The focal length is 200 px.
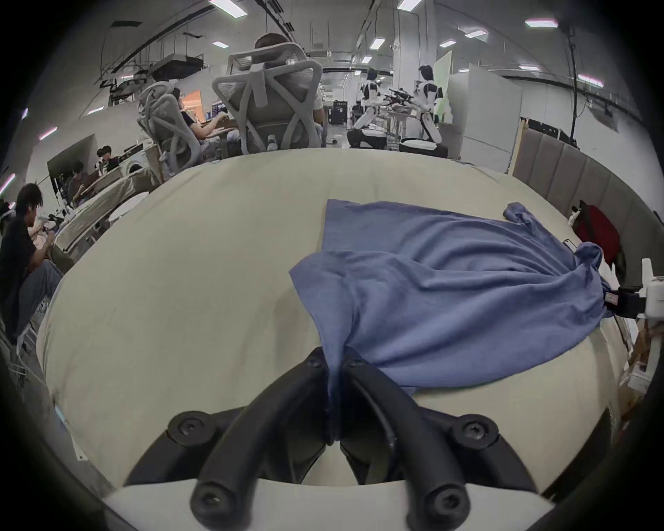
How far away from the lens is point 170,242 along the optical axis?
29.5 cm

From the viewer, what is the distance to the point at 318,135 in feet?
3.222

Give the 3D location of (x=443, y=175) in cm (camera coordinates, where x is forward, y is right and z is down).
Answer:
(55.8, 37.7, -31.1)

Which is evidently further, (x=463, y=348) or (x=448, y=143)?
(x=448, y=143)

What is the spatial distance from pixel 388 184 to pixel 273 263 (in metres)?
0.360

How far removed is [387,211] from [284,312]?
0.221 m

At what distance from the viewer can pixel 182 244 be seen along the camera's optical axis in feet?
0.945

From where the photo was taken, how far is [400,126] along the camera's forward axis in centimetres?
282.8

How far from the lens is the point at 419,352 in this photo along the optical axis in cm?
13.6

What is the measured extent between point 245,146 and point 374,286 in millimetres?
1179

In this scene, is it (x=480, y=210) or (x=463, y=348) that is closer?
(x=463, y=348)

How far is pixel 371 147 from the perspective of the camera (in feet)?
9.947

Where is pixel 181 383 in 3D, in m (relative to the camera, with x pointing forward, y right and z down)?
(0.129, -0.145, 0.113)

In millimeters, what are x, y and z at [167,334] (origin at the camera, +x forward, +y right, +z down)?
(164, -189, 78)

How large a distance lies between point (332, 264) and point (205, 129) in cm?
158.1

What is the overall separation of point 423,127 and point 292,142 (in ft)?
8.092

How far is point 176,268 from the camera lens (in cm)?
24.2

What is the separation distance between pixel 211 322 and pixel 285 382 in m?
0.154

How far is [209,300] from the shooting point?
0.201m

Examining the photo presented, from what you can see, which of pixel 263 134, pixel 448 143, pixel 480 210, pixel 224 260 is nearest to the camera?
pixel 224 260

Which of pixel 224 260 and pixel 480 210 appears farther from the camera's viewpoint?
pixel 480 210

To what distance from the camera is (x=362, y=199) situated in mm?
377

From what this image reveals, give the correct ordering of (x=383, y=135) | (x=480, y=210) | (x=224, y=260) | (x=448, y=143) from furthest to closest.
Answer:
(x=383, y=135), (x=448, y=143), (x=480, y=210), (x=224, y=260)
